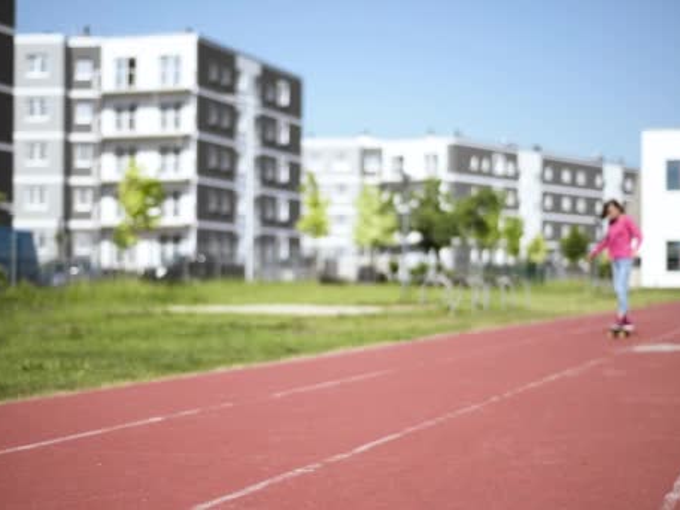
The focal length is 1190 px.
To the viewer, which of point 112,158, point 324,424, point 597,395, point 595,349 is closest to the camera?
point 324,424

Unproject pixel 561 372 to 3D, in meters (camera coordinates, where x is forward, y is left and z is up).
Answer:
(13.30, -2.48, -1.31)

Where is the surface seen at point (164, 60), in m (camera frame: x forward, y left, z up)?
(72.49, 10.75, 11.94)

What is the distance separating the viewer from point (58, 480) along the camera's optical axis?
6.68 meters

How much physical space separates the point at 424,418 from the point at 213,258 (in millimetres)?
55414

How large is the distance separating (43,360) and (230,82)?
204ft

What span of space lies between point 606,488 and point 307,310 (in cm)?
2312

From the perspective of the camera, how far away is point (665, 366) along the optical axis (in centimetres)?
1381

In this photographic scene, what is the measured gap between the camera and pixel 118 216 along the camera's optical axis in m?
73.1

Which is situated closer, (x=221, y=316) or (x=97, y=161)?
(x=221, y=316)

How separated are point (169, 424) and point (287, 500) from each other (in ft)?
10.6

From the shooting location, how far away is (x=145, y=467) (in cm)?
713

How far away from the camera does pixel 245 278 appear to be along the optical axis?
6803 centimetres

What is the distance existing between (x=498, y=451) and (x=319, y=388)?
14.0 ft

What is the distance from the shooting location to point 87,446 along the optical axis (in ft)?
26.2

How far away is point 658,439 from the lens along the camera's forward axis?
27.0 ft

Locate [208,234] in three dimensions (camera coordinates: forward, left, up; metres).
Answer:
(73.41, 8.19, 1.25)

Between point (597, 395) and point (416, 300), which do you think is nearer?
point (597, 395)

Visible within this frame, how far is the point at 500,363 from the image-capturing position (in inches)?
577

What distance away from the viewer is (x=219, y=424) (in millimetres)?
9155

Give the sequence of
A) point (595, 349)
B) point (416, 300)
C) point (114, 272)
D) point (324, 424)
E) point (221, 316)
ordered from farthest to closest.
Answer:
point (114, 272), point (416, 300), point (221, 316), point (595, 349), point (324, 424)

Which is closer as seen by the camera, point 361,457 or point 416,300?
point 361,457

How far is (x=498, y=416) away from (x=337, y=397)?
199 centimetres
